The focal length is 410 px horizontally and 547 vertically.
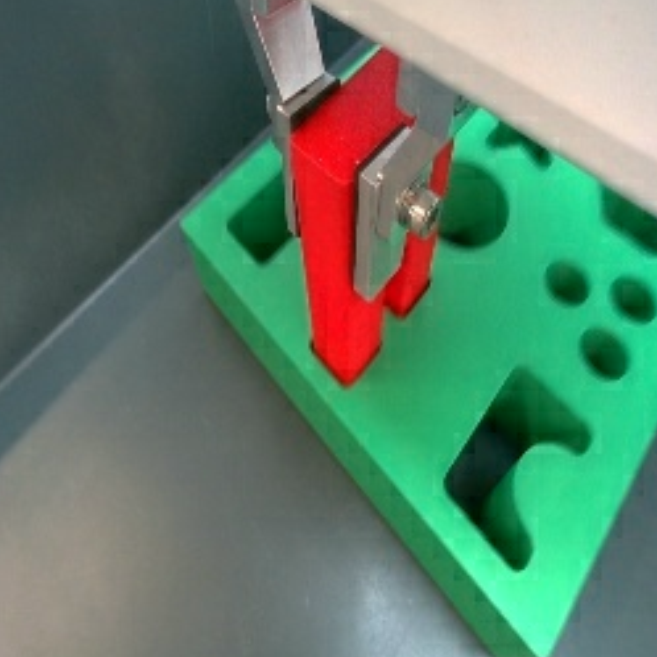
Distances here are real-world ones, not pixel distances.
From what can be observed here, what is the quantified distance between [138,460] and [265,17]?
0.623ft

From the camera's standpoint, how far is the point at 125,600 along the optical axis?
20.1 cm

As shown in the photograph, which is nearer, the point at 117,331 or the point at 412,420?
the point at 412,420

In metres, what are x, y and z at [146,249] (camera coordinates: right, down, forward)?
(-0.129, -0.042, 0.289)

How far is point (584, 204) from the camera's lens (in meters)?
0.231

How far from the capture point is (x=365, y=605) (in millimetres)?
200

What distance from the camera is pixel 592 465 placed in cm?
17.5

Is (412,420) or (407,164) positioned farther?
(412,420)

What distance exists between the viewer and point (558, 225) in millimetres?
226

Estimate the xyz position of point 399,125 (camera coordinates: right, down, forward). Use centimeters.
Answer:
(2.1, -4.6, 12.3)

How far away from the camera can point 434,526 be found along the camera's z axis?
0.168 meters

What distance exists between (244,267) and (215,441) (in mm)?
77

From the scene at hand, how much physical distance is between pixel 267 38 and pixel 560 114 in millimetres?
83

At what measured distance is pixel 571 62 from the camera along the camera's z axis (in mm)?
62

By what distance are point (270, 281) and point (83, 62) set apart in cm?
14.0

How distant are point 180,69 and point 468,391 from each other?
23.2 cm

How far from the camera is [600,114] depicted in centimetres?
6.1

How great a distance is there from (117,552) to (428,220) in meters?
0.201

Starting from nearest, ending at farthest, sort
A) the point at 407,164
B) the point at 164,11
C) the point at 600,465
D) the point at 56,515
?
the point at 407,164 < the point at 600,465 < the point at 56,515 < the point at 164,11

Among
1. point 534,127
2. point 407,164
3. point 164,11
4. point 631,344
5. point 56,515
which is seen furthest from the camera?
point 164,11

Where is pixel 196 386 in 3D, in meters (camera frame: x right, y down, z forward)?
(-0.080, 0.026, 0.246)

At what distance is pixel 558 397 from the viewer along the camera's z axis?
188 mm

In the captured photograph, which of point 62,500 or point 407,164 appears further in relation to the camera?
point 62,500
